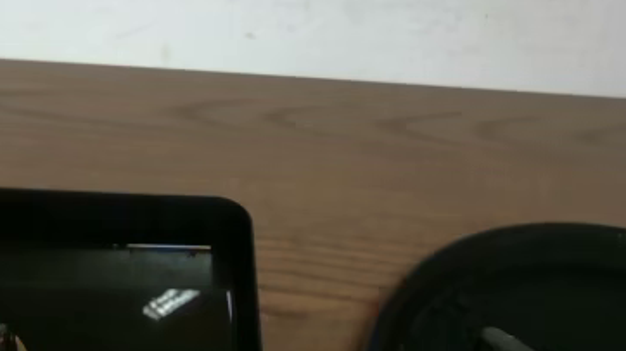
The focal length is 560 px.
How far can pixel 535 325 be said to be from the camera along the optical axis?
345mm

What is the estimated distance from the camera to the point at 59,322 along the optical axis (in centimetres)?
28.9

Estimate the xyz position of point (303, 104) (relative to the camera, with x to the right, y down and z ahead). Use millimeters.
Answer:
(-11, -70, 559)

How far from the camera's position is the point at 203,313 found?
1.022 feet

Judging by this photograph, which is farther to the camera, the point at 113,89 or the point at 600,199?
the point at 113,89

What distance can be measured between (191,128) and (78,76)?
0.504 ft

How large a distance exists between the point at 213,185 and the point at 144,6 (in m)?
0.241

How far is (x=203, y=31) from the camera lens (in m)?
0.574

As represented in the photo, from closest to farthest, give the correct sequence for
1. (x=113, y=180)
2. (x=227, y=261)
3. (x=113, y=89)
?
(x=227, y=261)
(x=113, y=180)
(x=113, y=89)

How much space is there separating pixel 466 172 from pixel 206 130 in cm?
22.5

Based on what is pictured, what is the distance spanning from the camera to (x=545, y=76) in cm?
65.8

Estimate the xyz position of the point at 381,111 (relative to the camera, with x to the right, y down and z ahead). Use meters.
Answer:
(0.066, -0.064, 0.571)

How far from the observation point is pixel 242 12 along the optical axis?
1.867ft

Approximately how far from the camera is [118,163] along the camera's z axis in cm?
42.8

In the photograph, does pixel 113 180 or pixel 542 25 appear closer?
pixel 113 180

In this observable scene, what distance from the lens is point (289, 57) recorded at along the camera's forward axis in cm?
60.4

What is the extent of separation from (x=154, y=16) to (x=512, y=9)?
37.2cm

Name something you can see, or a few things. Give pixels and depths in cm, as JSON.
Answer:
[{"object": "small rectangular black tray", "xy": [102, 277], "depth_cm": 32.1}]
